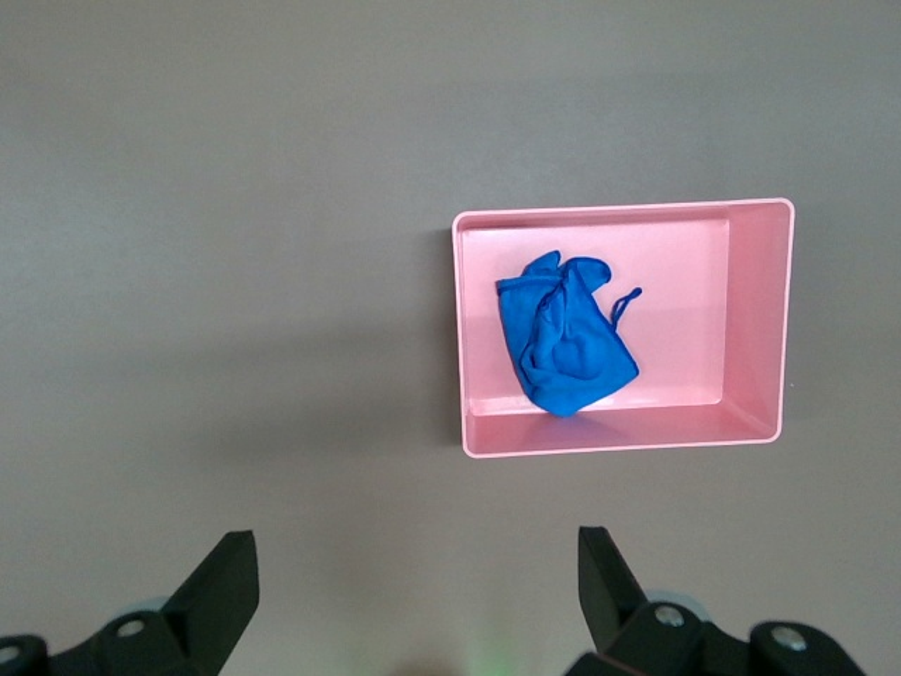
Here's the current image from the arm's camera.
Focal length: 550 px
Operator: Report the horizontal and vertical correction that brings the gripper in line with the rag. Give it in inches.
Robot: right: 5.4 and up: 0.2
Operator: Before grasping the pink bin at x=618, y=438, should you move the gripper right?
Robot: yes
Operator: In this picture, how far from the camera is the rag in inches? Leave out the unit.
Robot: 23.2
Operator: Along the tool's pointing axis, how far past the tip is the pink bin in inches? Leave out the unit.
Robot: 15.4
